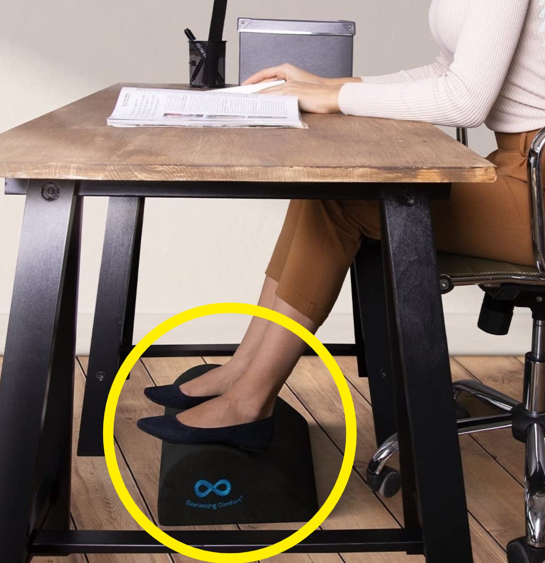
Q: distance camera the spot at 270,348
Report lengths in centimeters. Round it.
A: 239 cm
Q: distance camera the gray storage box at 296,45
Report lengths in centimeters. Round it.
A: 288 cm
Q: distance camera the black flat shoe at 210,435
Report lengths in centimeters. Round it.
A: 248 cm
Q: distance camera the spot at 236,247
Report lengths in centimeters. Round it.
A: 368 cm
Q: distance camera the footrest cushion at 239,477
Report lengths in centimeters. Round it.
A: 253 cm
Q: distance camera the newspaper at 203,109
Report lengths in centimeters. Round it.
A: 224 cm
